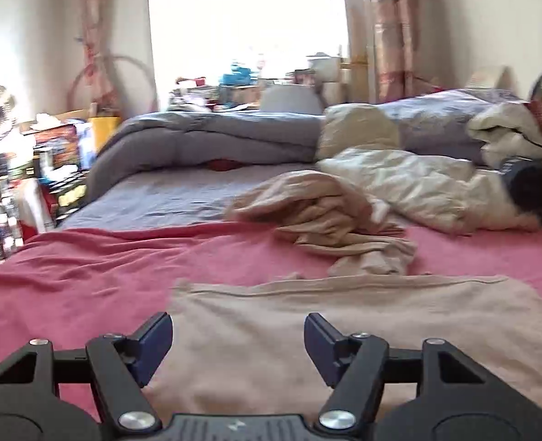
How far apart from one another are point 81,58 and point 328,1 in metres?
2.223

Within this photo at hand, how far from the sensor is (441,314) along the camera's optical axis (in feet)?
0.960

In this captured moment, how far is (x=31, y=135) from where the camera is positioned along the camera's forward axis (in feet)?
5.071

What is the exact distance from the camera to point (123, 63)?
223.6cm

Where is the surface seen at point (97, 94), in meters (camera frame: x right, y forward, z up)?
(-1.269, 2.200, 0.965)

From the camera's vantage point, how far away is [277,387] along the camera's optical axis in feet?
0.711

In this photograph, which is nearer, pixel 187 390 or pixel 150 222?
pixel 187 390

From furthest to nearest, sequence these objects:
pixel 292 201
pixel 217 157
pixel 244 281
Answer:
pixel 217 157, pixel 292 201, pixel 244 281

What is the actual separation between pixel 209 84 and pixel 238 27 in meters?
0.640

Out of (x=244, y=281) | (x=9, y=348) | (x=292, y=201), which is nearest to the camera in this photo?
(x=9, y=348)

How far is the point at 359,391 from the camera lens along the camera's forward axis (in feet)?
0.231

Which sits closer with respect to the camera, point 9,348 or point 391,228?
point 9,348

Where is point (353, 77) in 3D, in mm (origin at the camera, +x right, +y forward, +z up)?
(629, 2356, 1067)

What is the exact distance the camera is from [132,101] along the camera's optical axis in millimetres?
2337

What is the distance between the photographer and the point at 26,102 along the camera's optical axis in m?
1.736

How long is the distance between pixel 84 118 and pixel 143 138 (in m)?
1.286

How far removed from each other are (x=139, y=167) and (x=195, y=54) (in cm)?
236.0

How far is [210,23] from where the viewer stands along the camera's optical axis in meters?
2.805

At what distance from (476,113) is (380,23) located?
1.410 m

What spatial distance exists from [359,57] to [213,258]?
233.2 cm

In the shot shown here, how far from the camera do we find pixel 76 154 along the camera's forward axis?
5.899 feet

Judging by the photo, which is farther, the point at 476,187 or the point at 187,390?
the point at 476,187

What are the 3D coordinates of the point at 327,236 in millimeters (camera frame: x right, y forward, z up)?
(79, 477, -23)
